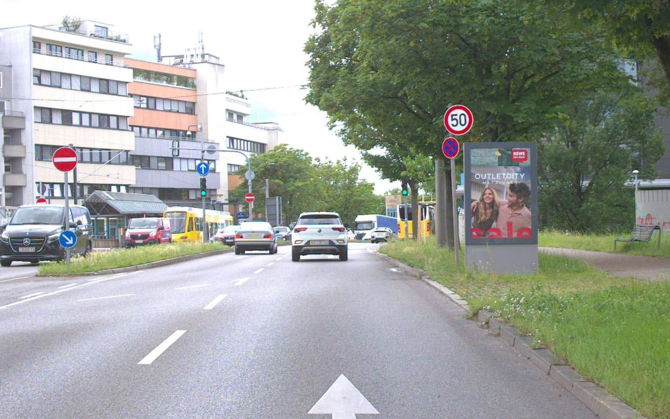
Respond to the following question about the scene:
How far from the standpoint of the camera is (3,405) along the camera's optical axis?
915 cm

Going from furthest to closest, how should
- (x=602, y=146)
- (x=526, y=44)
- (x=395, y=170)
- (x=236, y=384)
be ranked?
(x=602, y=146) > (x=395, y=170) > (x=526, y=44) > (x=236, y=384)

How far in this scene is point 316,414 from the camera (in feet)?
29.3

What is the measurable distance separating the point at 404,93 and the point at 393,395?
78.4 ft

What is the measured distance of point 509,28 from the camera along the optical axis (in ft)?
88.2

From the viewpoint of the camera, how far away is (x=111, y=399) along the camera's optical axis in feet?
30.9

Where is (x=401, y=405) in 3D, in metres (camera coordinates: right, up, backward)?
(0.48, -1.41, -9.12)

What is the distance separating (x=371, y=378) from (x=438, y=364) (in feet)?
3.56

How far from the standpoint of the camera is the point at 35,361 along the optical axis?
1156cm

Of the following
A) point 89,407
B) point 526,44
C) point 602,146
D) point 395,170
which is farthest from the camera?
point 602,146

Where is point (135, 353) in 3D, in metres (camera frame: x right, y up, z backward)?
(-1.93, -1.38, -12.23)

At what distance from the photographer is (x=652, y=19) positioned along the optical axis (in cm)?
1240

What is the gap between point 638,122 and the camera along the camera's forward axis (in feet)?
231

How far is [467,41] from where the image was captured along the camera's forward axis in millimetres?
26789

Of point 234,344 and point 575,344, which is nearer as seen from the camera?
point 575,344

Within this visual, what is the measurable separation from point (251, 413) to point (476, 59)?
879 inches

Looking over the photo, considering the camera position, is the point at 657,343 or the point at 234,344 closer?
the point at 657,343

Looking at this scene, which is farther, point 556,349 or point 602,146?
point 602,146

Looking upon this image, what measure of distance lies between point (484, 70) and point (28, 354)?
16.5 metres

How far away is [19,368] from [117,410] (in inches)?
104

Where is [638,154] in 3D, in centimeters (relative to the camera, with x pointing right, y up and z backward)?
(1717, 306, -7119)

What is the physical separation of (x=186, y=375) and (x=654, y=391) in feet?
13.6

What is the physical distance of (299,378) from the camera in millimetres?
10526
